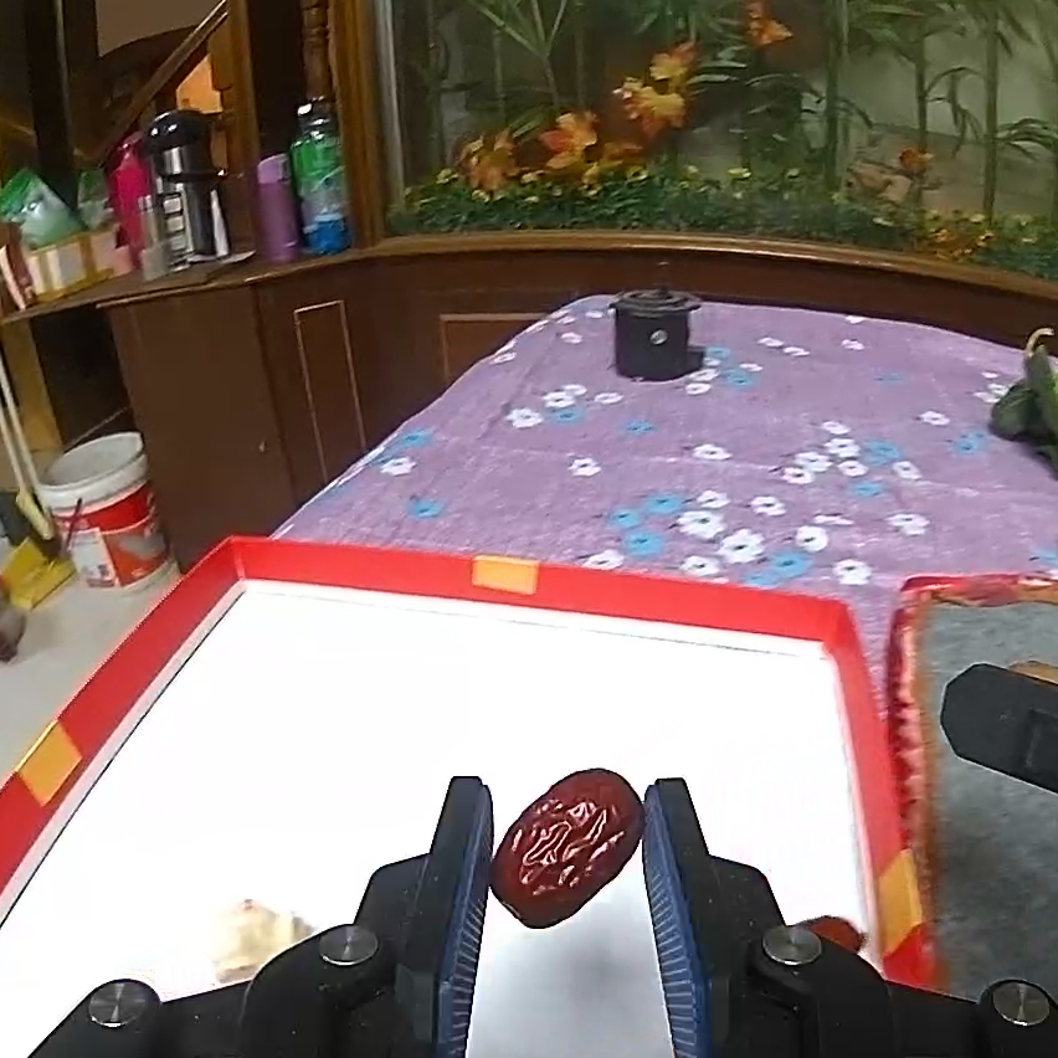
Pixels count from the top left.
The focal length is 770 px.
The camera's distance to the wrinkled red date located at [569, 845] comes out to 0.113 metres.
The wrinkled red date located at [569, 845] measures 0.017 metres across.
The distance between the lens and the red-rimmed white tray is 0.252 metres.
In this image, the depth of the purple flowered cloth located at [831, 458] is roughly 0.452 metres.
